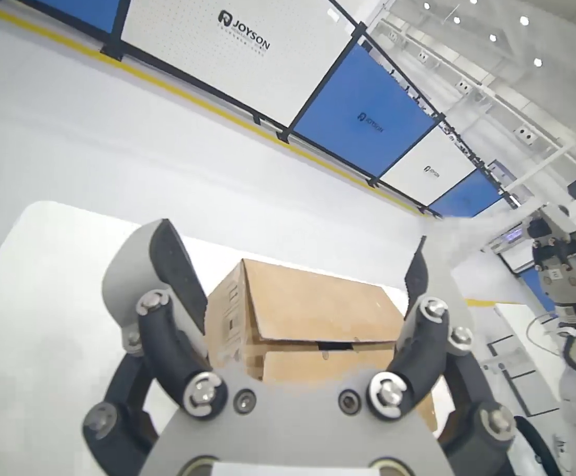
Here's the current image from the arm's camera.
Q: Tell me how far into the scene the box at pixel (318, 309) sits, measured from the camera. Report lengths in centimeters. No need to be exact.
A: 34
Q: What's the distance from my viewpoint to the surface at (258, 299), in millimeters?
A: 292
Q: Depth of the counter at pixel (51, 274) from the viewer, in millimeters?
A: 337
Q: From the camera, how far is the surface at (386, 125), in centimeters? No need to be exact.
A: 254
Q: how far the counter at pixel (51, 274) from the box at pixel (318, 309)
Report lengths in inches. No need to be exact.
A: 14
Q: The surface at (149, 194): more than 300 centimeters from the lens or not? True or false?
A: false
